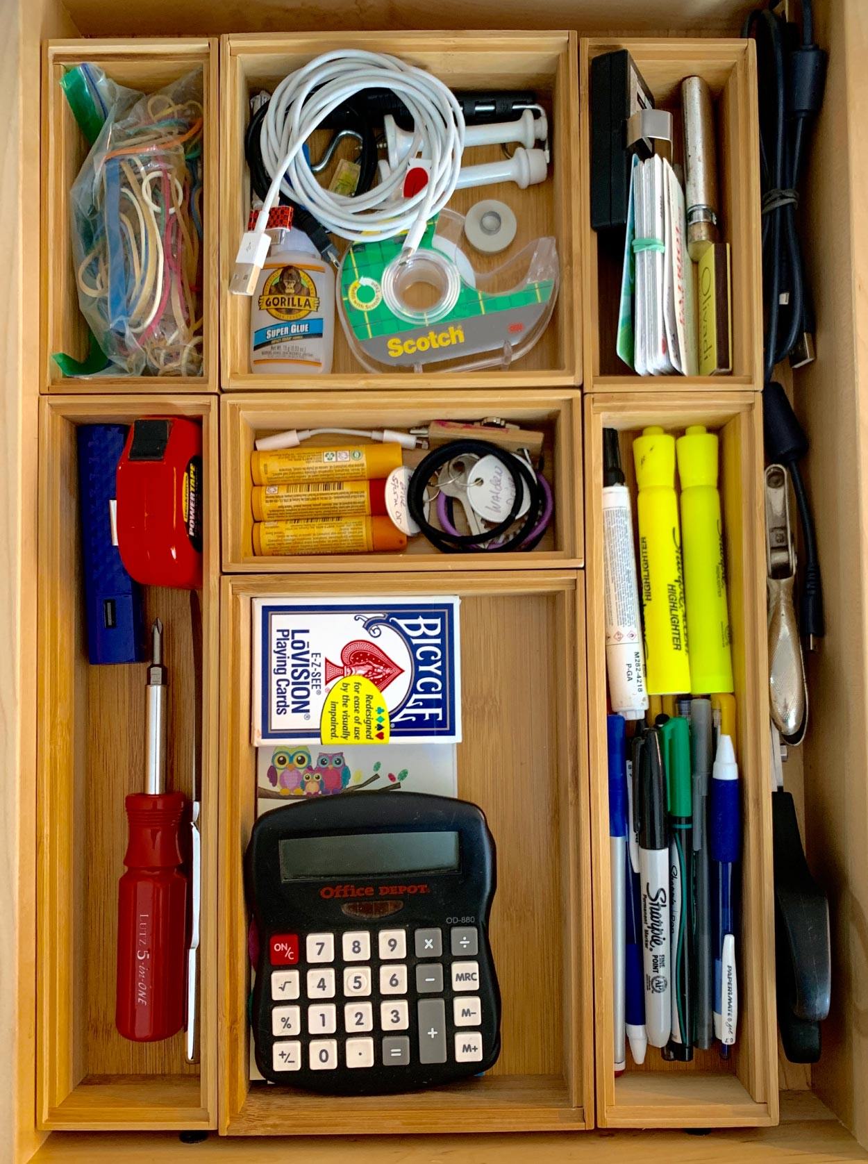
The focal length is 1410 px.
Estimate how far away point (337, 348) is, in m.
0.640
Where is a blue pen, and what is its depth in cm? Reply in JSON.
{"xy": [616, 876], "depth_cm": 60.2}
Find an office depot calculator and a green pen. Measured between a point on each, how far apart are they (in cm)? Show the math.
Office depot calculator: pixel (373, 942), depth ~ 58.6 cm
Green pen: pixel (681, 881), depth ~ 60.3 cm
Offset across the image ~ 13.3 cm
Depth offset = 60.3 - 58.6 = 1.7 cm
Distance = sqrt(offset across the image**2 + depth offset**2) = sqrt(13.3**2 + 1.7**2) = 13.4 cm
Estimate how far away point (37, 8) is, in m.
0.602
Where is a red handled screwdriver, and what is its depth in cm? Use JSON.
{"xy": [153, 888], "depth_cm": 59.3}
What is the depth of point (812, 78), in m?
0.603
